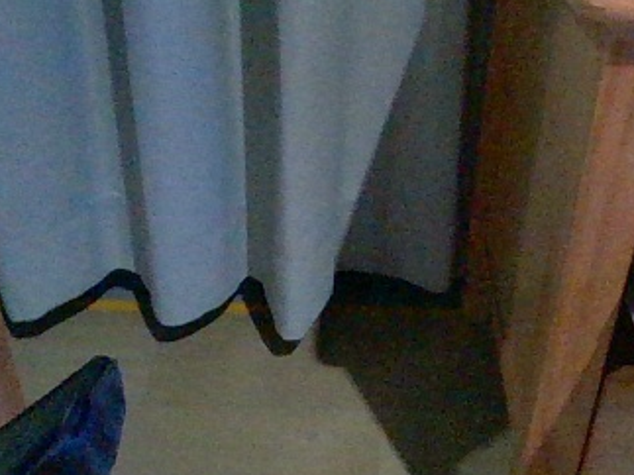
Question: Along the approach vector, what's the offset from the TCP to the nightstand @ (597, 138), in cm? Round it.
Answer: 28 cm

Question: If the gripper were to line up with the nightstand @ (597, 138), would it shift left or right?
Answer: right

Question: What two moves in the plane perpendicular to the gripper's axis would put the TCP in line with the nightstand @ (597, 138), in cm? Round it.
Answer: 11 cm to the right, 9 cm down

